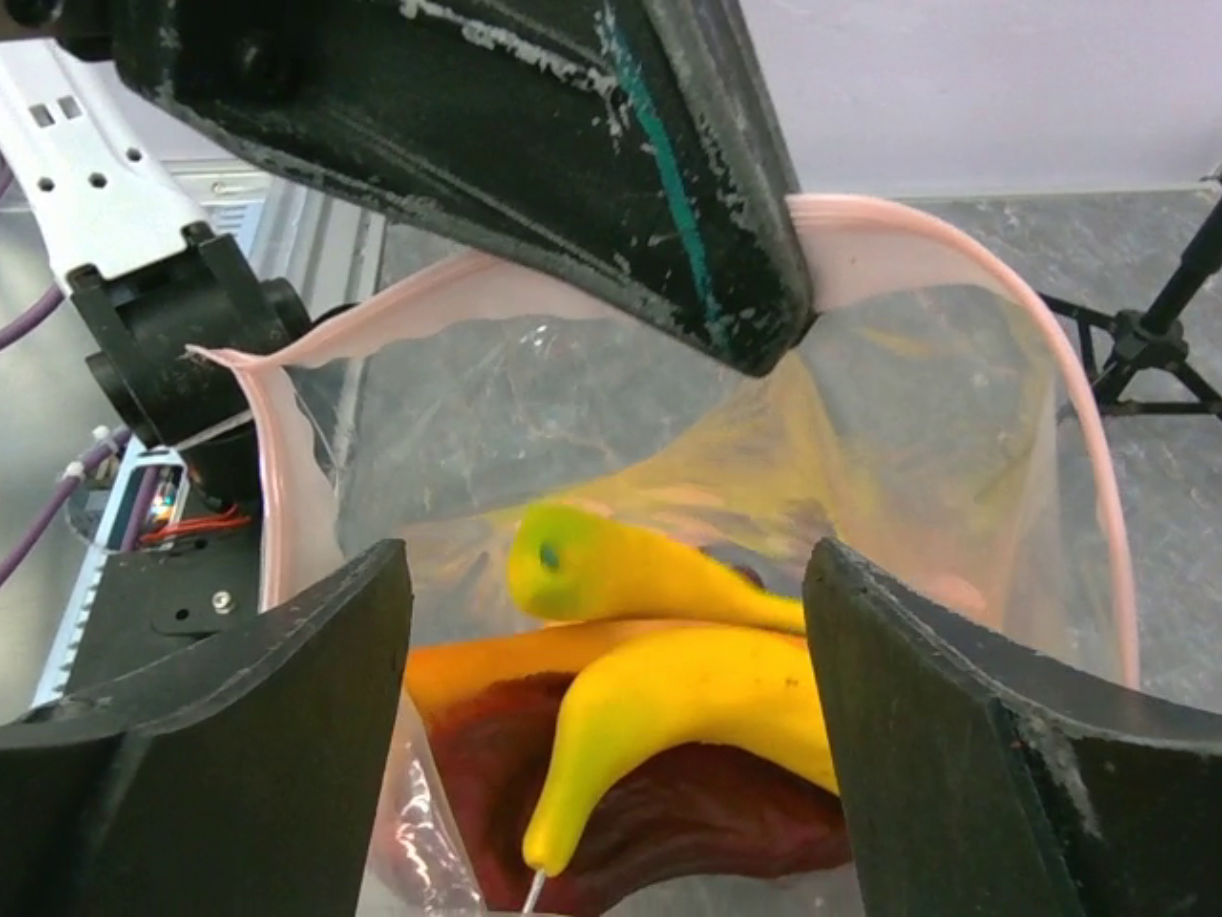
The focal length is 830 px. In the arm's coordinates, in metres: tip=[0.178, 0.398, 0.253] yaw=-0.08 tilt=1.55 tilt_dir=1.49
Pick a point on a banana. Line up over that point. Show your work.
Banana: at (713, 686)
Spot straight below the gripper: (607, 554)
Gap right in the picture ≈ 0.032 m
Gap up in the picture ≈ 0.015 m (measured parallel to the ground, though from here the point appears below the landing spot)
Picture right, in the arm's axes = (cos(yaw), sin(yaw)) = (cos(-0.08), sin(-0.08)) = (0.997, -0.080)
Picture up, in the arm's axes = (-sin(yaw), cos(yaw)) = (0.080, 0.997)
Move = gap right × picture right + gap up × picture up = 0.032 × (0.997, -0.080) + 0.015 × (0.080, 0.997) = (0.033, 0.012) m
Target = tip + move = (0.178, 0.398) + (0.033, 0.012) = (0.211, 0.410) m
Length of the move = √(0.033² + 0.012²) = 0.035 m
Lined up already (within 0.02 m)? 0.035 ≥ 0.02, so no
